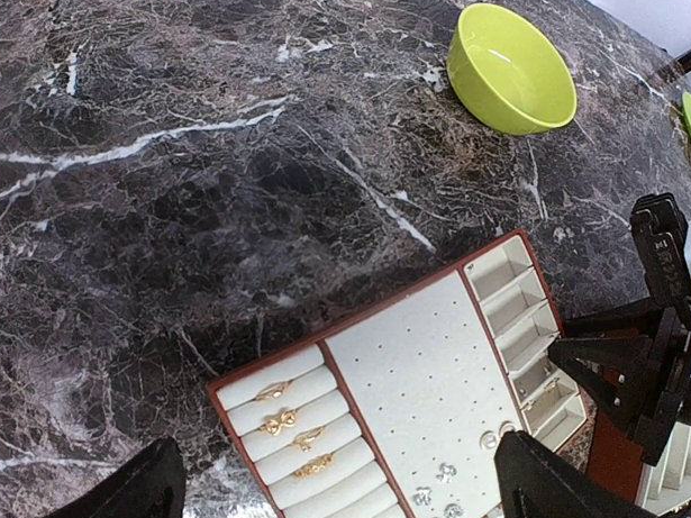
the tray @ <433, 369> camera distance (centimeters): 20.0
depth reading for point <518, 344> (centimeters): 23.0
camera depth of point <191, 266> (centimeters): 19.6
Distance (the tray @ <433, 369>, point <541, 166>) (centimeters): 19.9
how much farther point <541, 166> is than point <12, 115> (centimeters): 11.4
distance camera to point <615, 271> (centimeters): 29.6
